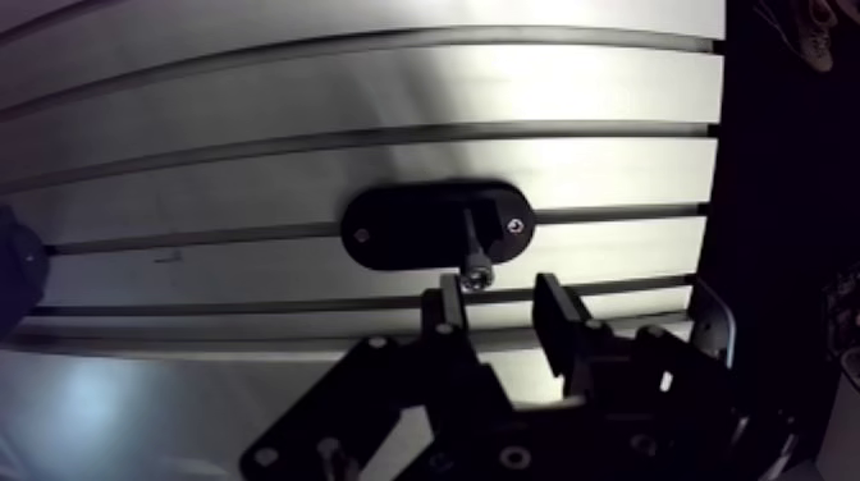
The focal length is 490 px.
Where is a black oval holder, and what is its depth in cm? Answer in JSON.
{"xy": [396, 230], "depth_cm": 25.7}
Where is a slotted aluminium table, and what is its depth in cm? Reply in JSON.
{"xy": [383, 91], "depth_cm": 23.7}
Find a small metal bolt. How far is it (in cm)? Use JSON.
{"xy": [474, 252], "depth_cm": 23.1}
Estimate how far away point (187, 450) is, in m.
0.343
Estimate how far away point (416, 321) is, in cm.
29.8
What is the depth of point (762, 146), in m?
1.186
